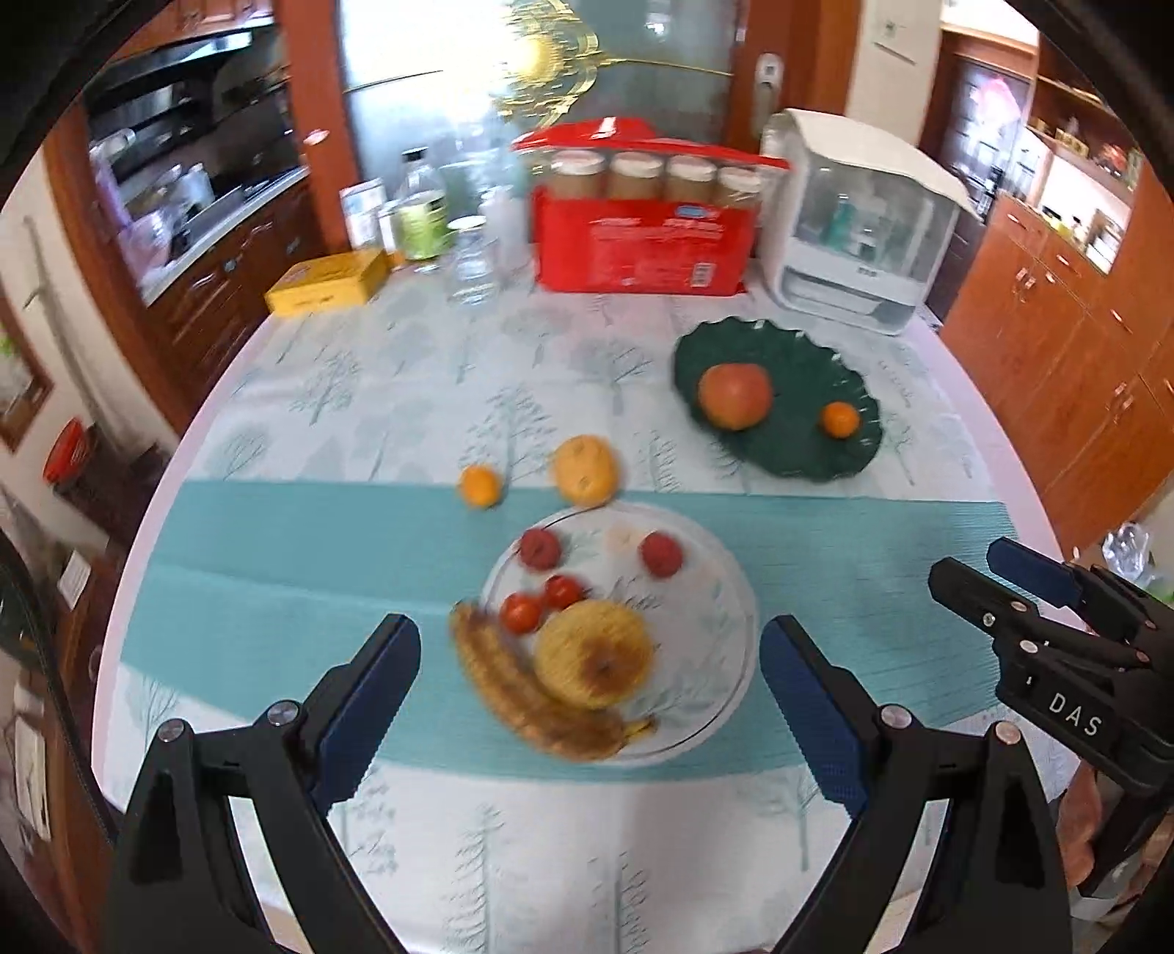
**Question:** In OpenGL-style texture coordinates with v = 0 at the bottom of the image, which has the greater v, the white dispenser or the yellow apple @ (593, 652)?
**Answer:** the white dispenser

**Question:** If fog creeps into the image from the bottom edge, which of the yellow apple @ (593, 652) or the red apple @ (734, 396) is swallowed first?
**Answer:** the yellow apple

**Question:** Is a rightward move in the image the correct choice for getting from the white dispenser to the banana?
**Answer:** no

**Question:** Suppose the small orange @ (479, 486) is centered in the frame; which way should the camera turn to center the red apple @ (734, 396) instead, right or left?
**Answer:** right

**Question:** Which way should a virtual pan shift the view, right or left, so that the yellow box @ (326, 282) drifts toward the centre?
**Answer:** left

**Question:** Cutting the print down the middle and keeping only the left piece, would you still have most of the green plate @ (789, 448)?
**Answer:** no

